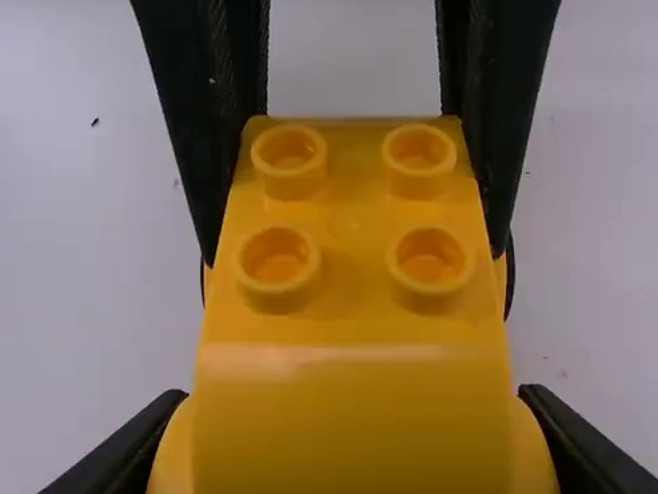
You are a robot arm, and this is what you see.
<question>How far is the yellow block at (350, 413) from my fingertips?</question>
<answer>Around 0.040 m, I'd say.</answer>
